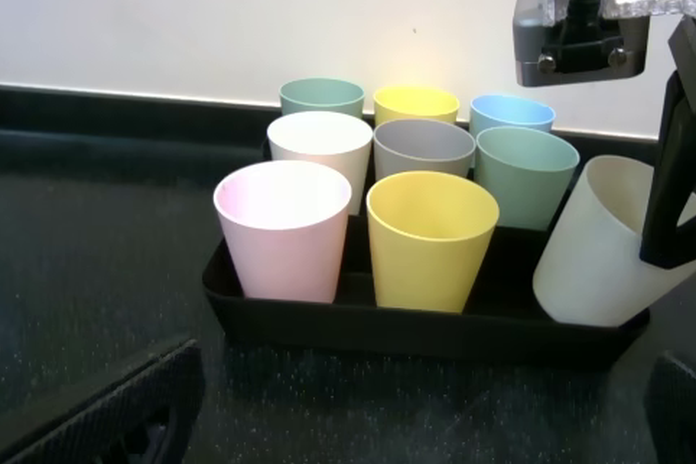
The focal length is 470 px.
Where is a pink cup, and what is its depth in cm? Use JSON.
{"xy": [283, 232], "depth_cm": 23.9}
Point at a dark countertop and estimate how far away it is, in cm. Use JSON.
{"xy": [80, 273], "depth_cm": 31.9}
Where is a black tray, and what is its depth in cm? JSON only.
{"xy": [425, 334], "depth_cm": 25.9}
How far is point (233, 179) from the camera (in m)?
0.270
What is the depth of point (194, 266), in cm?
33.5
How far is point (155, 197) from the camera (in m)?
0.409
